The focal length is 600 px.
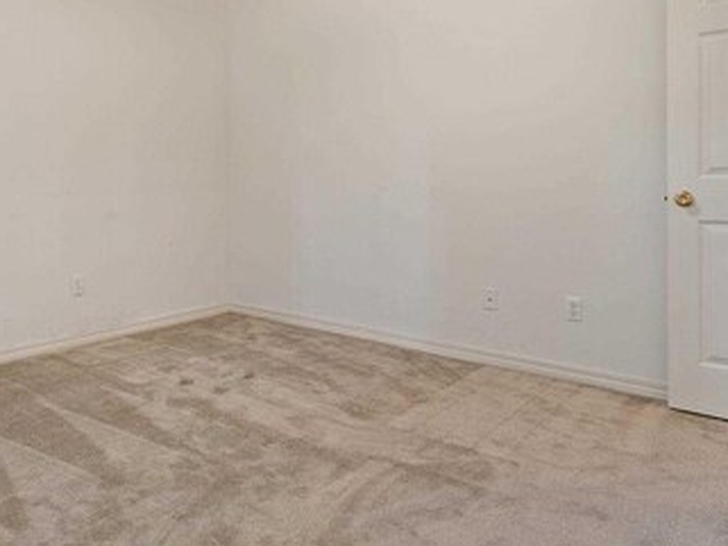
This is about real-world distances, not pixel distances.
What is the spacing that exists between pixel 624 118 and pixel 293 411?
215 centimetres

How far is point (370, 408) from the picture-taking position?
9.50ft

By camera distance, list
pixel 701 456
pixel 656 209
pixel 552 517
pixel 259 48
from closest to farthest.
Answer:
pixel 552 517 → pixel 701 456 → pixel 656 209 → pixel 259 48

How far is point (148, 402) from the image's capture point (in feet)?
9.09

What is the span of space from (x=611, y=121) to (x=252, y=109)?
8.04ft

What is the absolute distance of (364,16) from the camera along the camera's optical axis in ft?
12.6

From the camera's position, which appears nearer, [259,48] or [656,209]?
[656,209]

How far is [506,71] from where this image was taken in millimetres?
3428

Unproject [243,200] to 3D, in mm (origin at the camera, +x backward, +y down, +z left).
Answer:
(-4586, -582, 973)

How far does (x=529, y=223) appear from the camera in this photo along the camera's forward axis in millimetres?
3501

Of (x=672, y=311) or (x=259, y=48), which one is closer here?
(x=672, y=311)

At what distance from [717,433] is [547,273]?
0.99 meters

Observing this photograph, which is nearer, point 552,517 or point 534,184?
point 552,517

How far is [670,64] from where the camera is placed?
2916 mm

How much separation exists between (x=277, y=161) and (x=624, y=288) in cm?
235

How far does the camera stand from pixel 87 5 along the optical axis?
3.40 m

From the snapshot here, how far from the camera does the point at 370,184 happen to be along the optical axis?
3.99 meters

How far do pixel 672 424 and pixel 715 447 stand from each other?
21 cm

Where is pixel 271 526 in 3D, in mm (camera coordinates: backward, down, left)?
(-1886, 745, 302)

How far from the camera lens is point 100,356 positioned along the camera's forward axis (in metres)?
3.40

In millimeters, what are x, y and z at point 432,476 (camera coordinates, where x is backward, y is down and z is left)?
(-2292, 689, -200)

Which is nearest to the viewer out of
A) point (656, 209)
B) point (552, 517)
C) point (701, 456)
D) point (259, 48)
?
point (552, 517)

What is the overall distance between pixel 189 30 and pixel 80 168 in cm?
143
